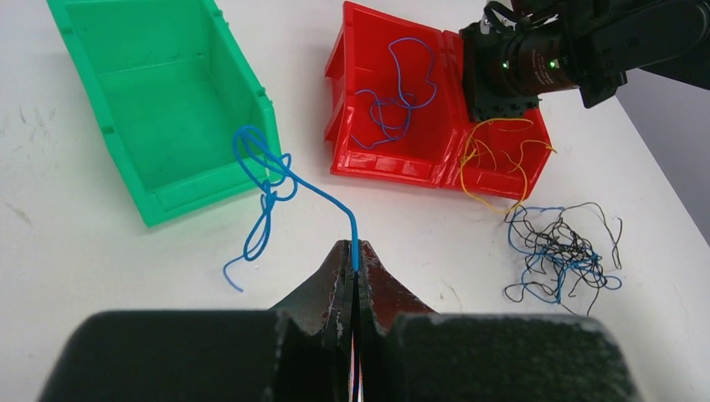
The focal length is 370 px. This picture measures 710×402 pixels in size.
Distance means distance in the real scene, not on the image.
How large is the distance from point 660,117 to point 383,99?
554 millimetres

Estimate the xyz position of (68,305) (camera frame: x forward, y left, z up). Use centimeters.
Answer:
(26.4, 21.5, -7.2)

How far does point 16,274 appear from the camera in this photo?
0.260 m

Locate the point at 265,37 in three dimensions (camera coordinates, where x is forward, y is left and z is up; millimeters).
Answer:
(429, 112, 204)

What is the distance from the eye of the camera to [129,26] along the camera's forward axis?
0.307m

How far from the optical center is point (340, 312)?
0.075m

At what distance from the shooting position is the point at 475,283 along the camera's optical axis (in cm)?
39.0

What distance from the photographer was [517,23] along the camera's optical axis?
0.321 meters

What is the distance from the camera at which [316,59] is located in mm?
440

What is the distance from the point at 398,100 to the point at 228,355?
1.472 feet

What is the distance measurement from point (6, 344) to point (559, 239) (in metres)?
0.542

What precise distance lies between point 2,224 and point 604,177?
69.9 centimetres

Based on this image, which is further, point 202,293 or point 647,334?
point 647,334

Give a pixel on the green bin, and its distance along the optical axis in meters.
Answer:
(209, 191), 0.300 meters

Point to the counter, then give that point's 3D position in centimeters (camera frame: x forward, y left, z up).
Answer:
(419, 243), at (38.8, -6.5, -3.9)

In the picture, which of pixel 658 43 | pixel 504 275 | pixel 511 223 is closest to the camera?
pixel 658 43

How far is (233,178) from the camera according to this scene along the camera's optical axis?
30.7cm

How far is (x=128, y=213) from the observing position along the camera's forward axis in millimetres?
302

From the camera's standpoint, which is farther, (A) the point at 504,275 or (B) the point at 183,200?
(A) the point at 504,275
